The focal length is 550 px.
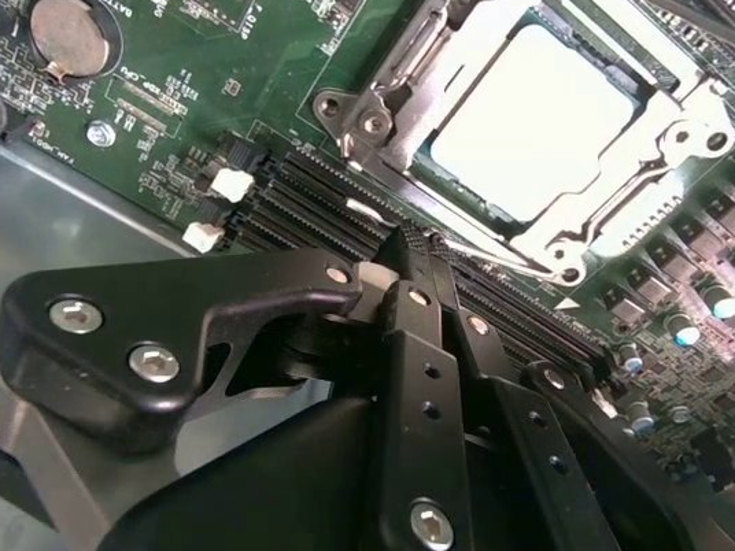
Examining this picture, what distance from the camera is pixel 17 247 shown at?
0.166m

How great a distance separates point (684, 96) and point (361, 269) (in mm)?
100

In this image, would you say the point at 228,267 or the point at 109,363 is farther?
the point at 228,267

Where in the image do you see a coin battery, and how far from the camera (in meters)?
[70,34], 0.143 meters

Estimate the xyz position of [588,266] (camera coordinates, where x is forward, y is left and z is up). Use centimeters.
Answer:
(17.7, -7.3, 0.3)

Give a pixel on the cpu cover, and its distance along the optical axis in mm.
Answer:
[584,230], 166 mm

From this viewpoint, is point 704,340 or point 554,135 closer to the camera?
point 554,135

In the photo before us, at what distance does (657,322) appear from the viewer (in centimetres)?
18.8

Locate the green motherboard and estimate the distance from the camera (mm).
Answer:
(257, 59), 149 mm

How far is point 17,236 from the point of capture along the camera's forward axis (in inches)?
6.43

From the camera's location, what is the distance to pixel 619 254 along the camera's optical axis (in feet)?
0.570

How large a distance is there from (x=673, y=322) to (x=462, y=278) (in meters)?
0.075

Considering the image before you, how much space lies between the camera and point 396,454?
7.0cm

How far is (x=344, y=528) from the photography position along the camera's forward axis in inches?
2.55

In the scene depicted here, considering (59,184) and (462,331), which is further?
(59,184)

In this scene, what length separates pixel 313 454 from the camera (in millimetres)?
73

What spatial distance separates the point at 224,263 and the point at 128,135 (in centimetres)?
9.1

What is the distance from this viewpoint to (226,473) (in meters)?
0.065

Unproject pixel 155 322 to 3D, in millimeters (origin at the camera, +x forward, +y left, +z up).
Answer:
(76, 30, -7)

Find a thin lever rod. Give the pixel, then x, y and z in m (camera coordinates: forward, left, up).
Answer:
(726, 32), at (0.135, -0.090, 0.061)

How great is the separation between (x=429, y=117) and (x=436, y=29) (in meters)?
0.022
